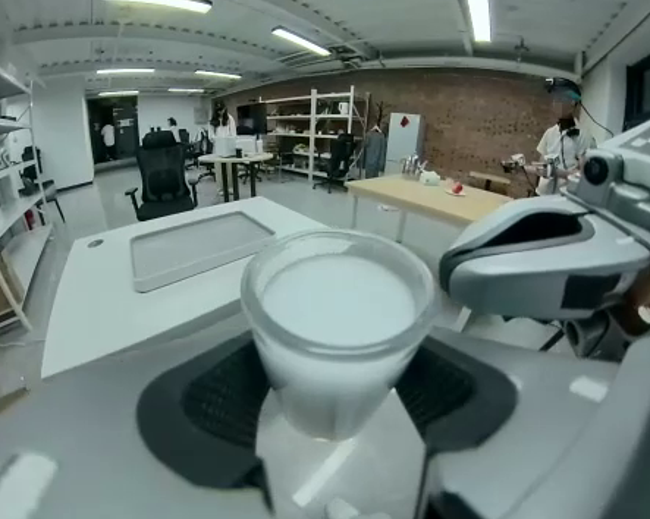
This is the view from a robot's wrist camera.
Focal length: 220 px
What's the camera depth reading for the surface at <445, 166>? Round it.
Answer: I'd say 286 centimetres.
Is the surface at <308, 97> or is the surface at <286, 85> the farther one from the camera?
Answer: The surface at <286, 85>, it's more distant.
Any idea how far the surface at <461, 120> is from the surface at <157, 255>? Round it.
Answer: I'd say 362 centimetres.
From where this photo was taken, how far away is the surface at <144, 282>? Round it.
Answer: The camera is 33 centimetres from the surface at <144, 282>.
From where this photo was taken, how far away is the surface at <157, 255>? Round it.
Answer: Its depth is about 41 centimetres.
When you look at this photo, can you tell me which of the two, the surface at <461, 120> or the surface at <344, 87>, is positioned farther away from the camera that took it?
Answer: The surface at <344, 87>, by depth.
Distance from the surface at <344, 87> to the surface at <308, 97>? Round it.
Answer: It's about 69 centimetres.
